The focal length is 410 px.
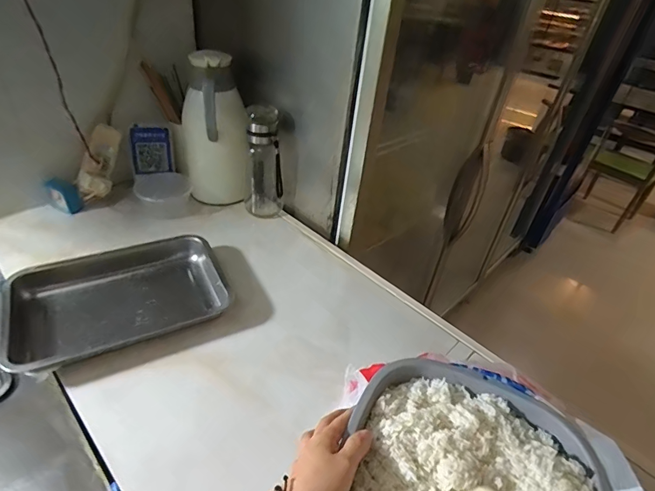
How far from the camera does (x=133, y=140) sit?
0.871 m

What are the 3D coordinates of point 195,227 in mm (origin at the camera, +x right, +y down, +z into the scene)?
(-293, -40, 901)

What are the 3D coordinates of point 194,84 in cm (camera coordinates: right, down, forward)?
(-26.2, -31.8, 80.0)

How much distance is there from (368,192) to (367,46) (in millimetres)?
548

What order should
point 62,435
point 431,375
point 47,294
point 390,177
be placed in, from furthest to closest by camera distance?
point 390,177 > point 62,435 > point 47,294 > point 431,375

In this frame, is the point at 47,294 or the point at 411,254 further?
the point at 411,254

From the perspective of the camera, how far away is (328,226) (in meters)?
0.864

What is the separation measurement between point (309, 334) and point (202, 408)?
192mm

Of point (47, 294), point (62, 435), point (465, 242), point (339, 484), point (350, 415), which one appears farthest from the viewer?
point (465, 242)

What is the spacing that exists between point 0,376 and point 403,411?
2.498 feet

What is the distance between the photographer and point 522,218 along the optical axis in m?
2.193

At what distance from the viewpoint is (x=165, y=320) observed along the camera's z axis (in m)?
0.662

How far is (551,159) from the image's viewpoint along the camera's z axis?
2017mm

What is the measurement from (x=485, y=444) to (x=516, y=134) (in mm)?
1829

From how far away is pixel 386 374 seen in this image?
18.99 inches

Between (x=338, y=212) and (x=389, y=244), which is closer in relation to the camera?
(x=338, y=212)

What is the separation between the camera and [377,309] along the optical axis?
725 mm

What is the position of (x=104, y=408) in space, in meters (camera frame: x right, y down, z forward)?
(-0.294, 0.214, 0.533)

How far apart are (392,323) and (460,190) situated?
2.197 ft

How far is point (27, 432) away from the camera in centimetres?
71.9

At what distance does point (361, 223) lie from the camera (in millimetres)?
1220

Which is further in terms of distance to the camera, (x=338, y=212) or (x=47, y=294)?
(x=338, y=212)

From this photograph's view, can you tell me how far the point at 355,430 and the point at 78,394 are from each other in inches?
14.90
